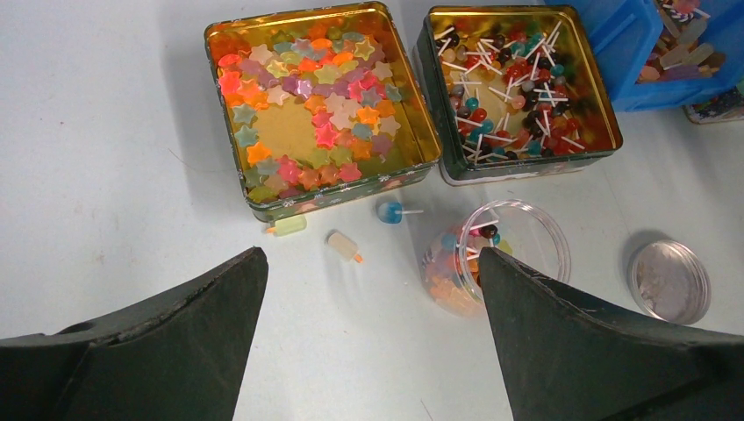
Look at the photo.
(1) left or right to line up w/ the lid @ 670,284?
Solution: Looks like right.
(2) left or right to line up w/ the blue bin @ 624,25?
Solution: Looks like right.
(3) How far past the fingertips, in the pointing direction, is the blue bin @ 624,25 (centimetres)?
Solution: I'd say 27.7 cm.
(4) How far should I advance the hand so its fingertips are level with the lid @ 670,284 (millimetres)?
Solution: 105 mm or so.
